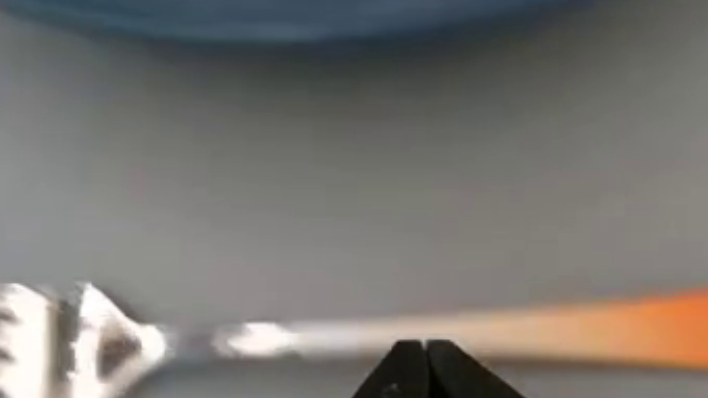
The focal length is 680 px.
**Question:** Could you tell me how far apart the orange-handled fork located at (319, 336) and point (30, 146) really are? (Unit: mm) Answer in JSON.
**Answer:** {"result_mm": 68}

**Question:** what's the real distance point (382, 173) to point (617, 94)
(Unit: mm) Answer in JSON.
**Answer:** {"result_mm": 45}

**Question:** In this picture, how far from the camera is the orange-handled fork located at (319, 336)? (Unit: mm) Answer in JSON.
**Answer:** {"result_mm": 113}

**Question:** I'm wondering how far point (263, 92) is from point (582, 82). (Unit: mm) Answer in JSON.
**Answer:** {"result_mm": 59}

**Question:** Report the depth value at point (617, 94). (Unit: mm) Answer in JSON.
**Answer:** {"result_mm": 123}

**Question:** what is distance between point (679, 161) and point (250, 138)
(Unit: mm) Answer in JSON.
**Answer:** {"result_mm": 77}

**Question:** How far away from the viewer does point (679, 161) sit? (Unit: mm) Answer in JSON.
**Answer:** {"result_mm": 118}

